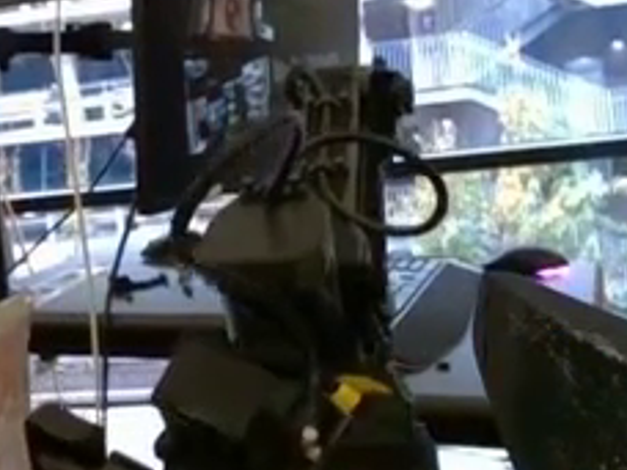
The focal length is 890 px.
How far from pixel (427, 331) is pixel (119, 273)? Use cm. Reply in plain English. Estimated: 41 cm.
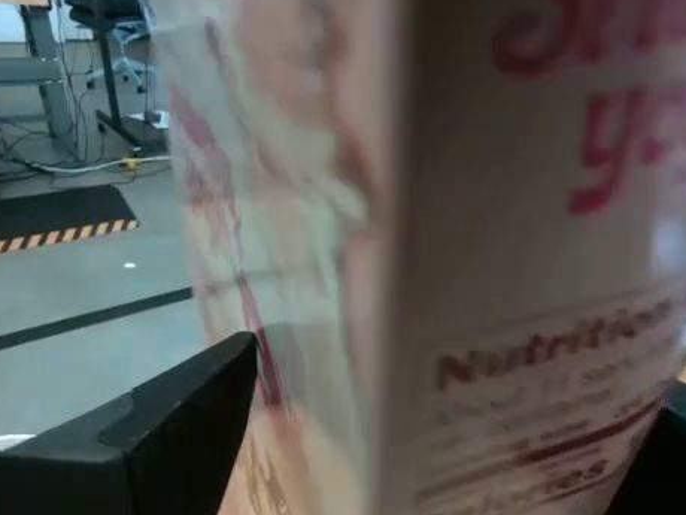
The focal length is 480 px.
How far from pixel (90, 150) is pixel (634, 379)? Use cm. Reply in plain English. Estimated: 303 cm.
